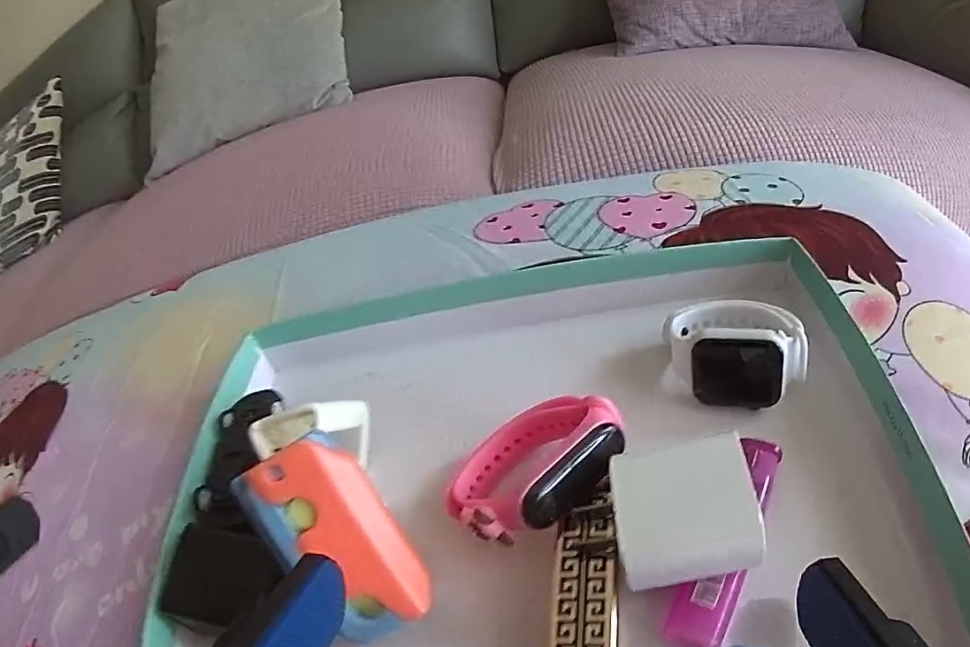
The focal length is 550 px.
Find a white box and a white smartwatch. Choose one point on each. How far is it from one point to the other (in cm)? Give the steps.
White box: pixel (686, 504), depth ≈ 15.3 cm
White smartwatch: pixel (740, 352), depth ≈ 20.1 cm
Offset in the image plane ≈ 5.8 cm
Depth offset = 20.1 − 15.3 = 4.8 cm
Total distance = √(offset in the image plane² + depth offset²) = √(5.8² + 4.8²) = 7.5 cm
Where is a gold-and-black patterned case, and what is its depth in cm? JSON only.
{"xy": [583, 584], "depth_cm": 16.4}
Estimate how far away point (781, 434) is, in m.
0.206
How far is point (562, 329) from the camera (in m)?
0.262
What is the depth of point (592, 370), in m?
0.243
